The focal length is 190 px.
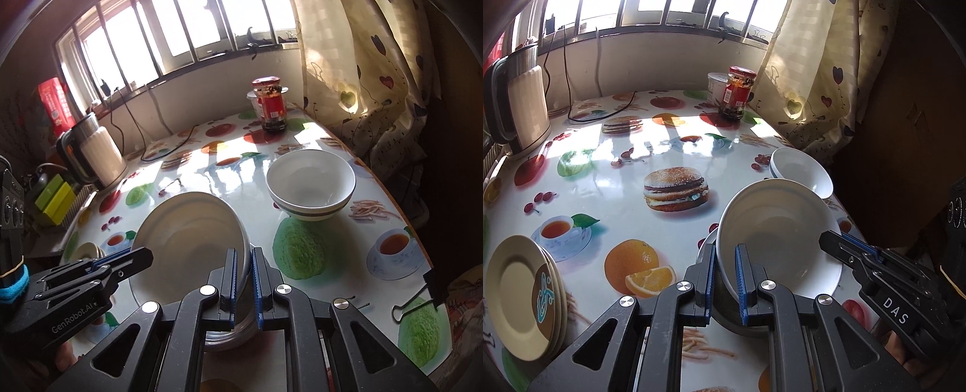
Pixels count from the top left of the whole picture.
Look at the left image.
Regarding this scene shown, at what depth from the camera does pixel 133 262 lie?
0.410 feet

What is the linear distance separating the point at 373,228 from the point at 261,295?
20.2cm

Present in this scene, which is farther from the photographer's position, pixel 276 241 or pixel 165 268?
pixel 276 241

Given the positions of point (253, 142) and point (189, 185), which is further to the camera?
point (253, 142)

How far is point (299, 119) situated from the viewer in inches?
17.94

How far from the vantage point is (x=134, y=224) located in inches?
12.63

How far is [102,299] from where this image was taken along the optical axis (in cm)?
7.0

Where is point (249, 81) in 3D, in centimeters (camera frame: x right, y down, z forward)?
(2.7, -42.5, 53.5)

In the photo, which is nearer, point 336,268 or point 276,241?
point 336,268

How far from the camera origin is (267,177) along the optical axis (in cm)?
22.2

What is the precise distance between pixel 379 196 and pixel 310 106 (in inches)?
15.87

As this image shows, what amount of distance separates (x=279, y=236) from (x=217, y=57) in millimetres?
598

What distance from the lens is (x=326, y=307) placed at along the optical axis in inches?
2.65

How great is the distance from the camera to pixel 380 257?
16.9 centimetres

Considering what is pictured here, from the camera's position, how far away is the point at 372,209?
0.214 metres

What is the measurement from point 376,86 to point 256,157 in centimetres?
44.6

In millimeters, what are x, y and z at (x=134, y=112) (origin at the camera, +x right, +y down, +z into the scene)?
(-413, -357, 567)
